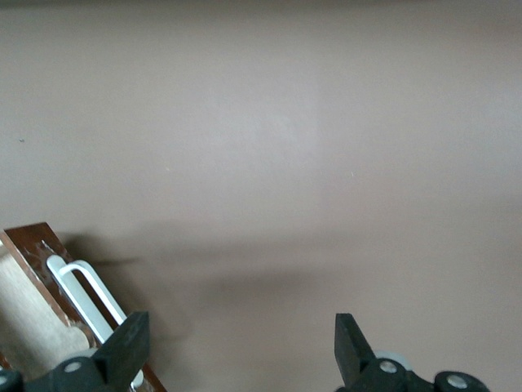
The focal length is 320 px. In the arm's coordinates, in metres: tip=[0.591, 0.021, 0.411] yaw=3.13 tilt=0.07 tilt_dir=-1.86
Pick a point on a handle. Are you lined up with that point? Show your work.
Handle: at (83, 295)
Going straight down, the gripper lands at: (251, 206)
Error right in the image ≈ -0.225 m
Error up in the image ≈ -0.099 m
Image right, in the arm's axes = (cos(yaw), sin(yaw)) = (cos(3.13), sin(3.13)) = (-1.000, 0.012)
Image up, in the arm's axes = (-sin(yaw), cos(yaw)) = (-0.012, -1.000)
Move = error right × image right + error up × image up = -0.225 × (-1.000, 0.012) + (-0.099) × (-0.012, -1.000) = (0.226, 0.096) m
Goal = tip + move = (0.591, 0.021) + (0.226, 0.096) = (0.817, 0.117) m
Length of the move = √(0.226² + 0.096²) = 0.246 m
Lined up (within 0.02 m)? 0.246 ≥ 0.02, so no
